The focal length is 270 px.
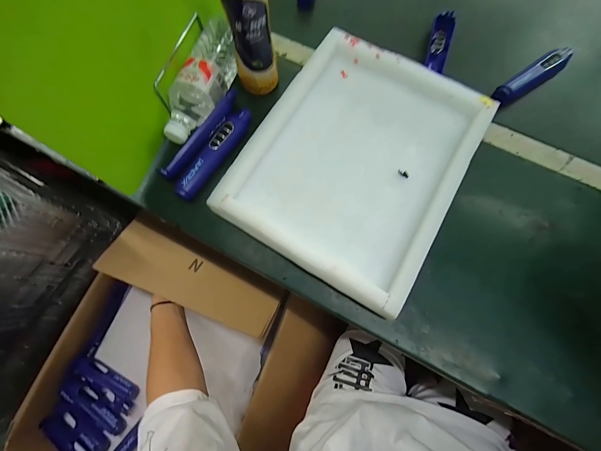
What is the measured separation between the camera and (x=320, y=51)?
1.419 feet

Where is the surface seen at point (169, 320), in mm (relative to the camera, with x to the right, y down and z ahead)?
(-233, 169, 478)

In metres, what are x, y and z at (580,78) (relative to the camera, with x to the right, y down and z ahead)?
(0.569, -0.300, 0.546)

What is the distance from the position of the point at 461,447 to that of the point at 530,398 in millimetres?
196

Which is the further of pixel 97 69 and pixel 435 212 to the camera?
pixel 97 69

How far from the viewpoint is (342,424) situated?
16.49 inches

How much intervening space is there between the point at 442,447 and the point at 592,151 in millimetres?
718

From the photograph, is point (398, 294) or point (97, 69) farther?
point (97, 69)

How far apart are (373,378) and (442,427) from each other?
0.14 meters

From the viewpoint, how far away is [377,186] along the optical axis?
0.39 metres

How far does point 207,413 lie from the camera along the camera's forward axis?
35.0 centimetres

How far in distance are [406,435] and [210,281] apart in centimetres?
45.0

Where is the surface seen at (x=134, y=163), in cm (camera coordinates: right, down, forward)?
(-30.2, -11.2, 48.7)

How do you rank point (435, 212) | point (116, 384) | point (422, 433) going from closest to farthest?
point (435, 212), point (422, 433), point (116, 384)

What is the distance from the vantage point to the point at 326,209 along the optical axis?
1.277 ft

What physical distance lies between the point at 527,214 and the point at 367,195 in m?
0.24

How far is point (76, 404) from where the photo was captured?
0.58 metres

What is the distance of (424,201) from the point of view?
0.37 metres

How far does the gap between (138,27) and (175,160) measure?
286mm

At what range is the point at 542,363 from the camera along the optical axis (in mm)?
353

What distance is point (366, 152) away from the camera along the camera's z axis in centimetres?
40.2

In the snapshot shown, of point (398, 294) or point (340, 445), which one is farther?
point (340, 445)

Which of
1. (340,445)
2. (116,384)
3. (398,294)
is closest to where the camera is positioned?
(398,294)
